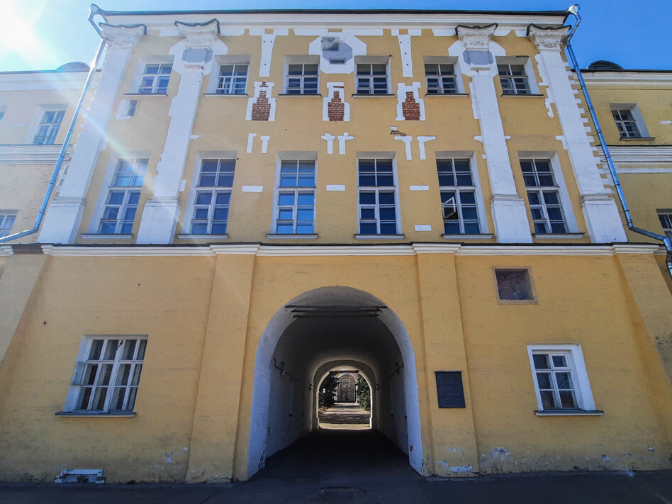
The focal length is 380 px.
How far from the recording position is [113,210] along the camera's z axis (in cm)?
913

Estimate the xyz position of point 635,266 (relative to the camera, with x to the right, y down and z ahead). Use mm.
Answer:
(6148, 289, 7709)

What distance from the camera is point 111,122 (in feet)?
32.5

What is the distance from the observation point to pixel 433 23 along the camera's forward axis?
36.4 ft

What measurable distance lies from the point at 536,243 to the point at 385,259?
322 cm

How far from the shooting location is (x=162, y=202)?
8.68 m

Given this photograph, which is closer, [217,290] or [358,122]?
[217,290]

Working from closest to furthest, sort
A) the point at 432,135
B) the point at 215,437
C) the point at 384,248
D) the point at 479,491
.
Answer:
1. the point at 479,491
2. the point at 215,437
3. the point at 384,248
4. the point at 432,135

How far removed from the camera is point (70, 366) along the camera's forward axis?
728cm

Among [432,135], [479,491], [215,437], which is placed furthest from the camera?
[432,135]

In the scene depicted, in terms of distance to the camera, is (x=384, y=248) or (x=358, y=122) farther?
(x=358, y=122)

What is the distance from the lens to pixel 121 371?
7.47 metres

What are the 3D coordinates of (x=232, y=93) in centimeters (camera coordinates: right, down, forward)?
(-273, -417, 1021)

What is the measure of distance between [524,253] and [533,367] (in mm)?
2262

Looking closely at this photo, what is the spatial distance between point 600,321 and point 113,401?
9.41 m

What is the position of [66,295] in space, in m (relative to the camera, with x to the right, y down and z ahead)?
(-5.32, 0.85, 7.77)

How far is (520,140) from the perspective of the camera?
371 inches

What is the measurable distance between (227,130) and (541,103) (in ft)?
26.7

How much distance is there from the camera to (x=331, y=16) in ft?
36.9

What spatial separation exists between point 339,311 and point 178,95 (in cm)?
698

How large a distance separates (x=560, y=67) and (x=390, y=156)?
5689 millimetres

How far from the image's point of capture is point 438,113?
9762 mm

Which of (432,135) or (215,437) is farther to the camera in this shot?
(432,135)
